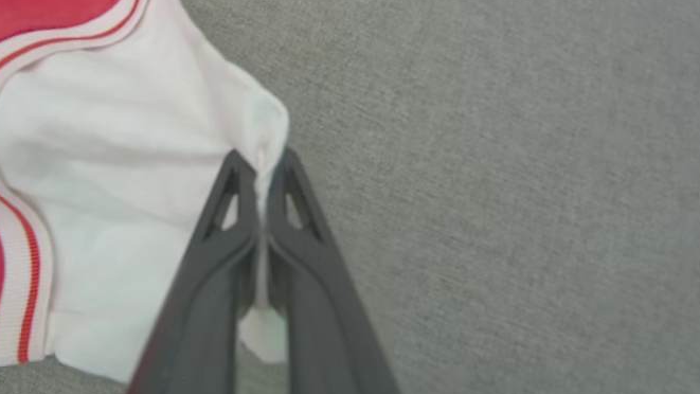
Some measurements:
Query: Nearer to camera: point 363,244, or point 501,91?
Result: point 363,244
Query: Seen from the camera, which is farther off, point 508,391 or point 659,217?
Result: point 659,217
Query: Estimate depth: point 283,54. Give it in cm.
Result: around 20.1 centimeters
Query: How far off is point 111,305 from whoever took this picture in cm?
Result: around 15.3 centimeters
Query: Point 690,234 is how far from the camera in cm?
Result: around 24.7 centimeters
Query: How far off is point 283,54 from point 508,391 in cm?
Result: around 15.1 centimeters
